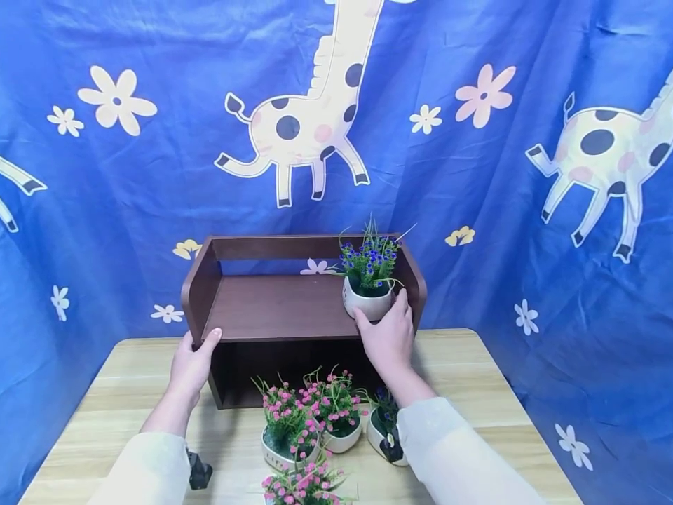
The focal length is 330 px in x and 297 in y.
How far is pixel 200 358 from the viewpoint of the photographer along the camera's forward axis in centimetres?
52.6

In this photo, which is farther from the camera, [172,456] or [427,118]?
[427,118]

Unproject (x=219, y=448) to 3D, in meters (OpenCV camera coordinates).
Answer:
(-0.232, 0.429, 0.643)

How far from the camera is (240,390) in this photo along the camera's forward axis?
756 mm

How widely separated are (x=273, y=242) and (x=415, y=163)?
1.088 feet

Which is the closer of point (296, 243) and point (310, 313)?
point (310, 313)

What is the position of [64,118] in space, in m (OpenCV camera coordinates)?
(-0.429, -0.234, 0.499)

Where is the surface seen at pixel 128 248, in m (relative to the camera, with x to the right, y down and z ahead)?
(-0.437, -0.009, 0.674)

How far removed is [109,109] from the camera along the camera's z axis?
49.3 cm

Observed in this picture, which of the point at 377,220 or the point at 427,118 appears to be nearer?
the point at 427,118

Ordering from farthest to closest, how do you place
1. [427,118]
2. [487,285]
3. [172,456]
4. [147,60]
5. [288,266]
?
[487,285], [288,266], [427,118], [147,60], [172,456]

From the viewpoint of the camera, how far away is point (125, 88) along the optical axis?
1.564 feet

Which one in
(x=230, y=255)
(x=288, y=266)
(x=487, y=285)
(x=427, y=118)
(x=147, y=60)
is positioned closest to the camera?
(x=147, y=60)

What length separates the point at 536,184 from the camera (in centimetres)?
68.3

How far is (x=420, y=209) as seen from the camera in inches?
28.25

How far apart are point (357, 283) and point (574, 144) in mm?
450

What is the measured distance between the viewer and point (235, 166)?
578 millimetres

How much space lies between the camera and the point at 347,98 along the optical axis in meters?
0.540

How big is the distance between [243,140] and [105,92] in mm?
210

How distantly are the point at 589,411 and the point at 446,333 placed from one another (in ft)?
1.362

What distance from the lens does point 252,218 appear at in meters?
0.652

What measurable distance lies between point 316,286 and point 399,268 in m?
0.184

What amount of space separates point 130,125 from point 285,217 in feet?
1.015
